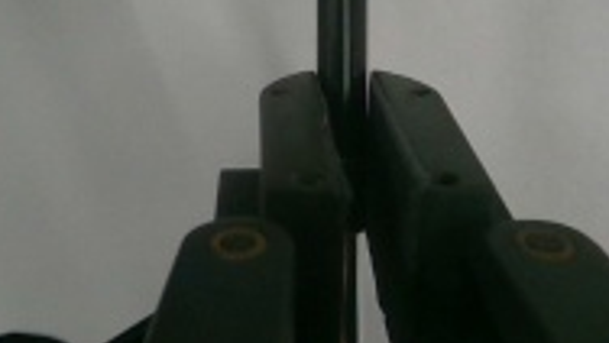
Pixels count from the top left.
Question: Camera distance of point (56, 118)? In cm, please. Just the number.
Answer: 16.5

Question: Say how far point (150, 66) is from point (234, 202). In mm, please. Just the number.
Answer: 86

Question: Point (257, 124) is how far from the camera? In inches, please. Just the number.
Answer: 6.3

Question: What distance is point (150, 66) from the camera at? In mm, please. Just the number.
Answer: 163

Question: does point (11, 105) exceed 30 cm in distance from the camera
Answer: no

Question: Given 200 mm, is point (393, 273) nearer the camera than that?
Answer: yes

